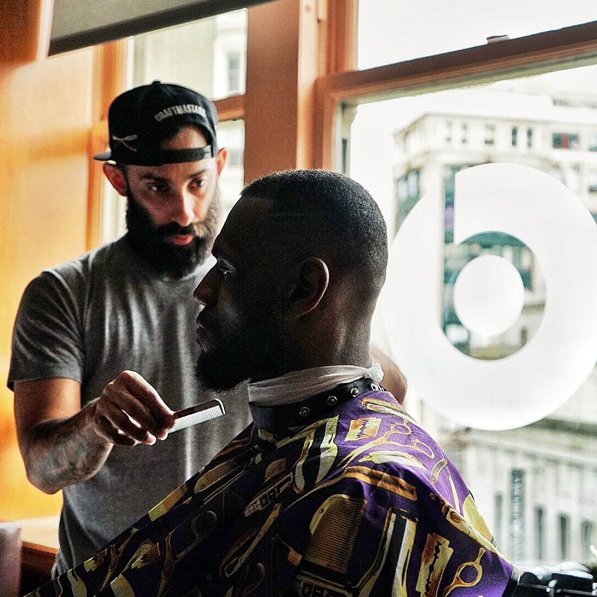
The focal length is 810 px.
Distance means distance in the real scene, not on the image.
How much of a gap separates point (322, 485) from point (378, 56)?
165cm

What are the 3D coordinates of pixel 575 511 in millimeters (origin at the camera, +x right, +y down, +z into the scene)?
(627, 481, 1827)

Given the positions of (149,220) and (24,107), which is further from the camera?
(24,107)

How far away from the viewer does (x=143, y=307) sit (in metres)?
1.99

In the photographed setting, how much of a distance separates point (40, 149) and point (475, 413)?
2.03 meters

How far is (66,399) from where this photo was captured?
188 cm

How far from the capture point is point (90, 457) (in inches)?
66.9

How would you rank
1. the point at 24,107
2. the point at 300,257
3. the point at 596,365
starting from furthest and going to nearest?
the point at 24,107 > the point at 596,365 > the point at 300,257

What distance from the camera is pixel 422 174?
2.13 meters

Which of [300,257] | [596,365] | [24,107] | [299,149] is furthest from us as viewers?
[24,107]

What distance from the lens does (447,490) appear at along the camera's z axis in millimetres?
1035

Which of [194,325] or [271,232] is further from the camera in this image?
[194,325]

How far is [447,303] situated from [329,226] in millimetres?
844

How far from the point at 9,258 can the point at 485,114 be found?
1.90 meters

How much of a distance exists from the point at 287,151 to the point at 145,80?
1.11 meters

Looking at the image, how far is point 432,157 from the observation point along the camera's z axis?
2.11 metres

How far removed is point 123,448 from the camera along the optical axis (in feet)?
6.25

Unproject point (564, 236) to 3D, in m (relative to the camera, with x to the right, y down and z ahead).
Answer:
(0.59, -0.14, 1.80)

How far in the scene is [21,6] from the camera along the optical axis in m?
3.11

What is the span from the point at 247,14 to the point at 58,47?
2.92 feet

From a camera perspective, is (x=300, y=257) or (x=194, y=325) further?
(x=194, y=325)

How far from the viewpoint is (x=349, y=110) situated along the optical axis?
237cm

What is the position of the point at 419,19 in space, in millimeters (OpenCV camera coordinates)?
(335, -772, 2234)
